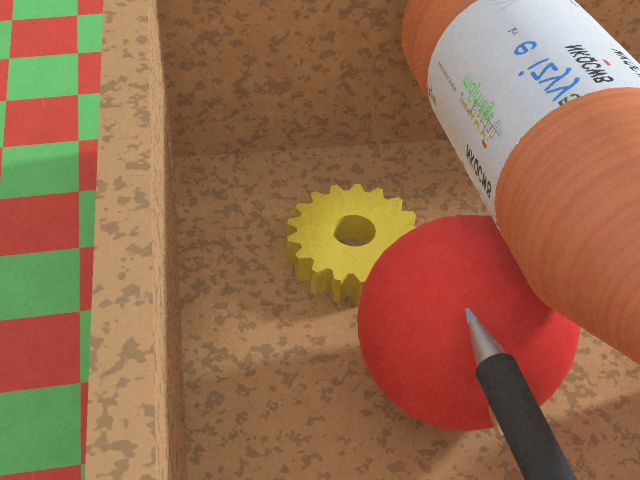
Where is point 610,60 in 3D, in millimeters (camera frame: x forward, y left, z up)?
(262, -80, 50)

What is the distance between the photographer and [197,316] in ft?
1.150

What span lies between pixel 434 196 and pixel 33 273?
16.4cm

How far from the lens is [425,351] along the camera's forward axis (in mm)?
278

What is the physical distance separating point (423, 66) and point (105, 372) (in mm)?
178

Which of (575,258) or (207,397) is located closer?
(575,258)

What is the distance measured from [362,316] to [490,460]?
0.217 feet

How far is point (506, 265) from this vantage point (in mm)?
279

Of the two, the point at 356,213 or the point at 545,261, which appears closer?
the point at 545,261

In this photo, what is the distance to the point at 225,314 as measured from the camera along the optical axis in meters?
0.352

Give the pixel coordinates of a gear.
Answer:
[339,224]

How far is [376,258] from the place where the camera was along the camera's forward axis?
355 mm

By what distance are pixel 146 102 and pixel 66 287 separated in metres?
0.134

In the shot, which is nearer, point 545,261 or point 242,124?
point 545,261

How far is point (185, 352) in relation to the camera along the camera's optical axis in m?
0.339

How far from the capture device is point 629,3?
0.381 m

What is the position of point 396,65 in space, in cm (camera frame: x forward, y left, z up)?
(38.8, -3.1, 7.1)

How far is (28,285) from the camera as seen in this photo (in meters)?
0.362
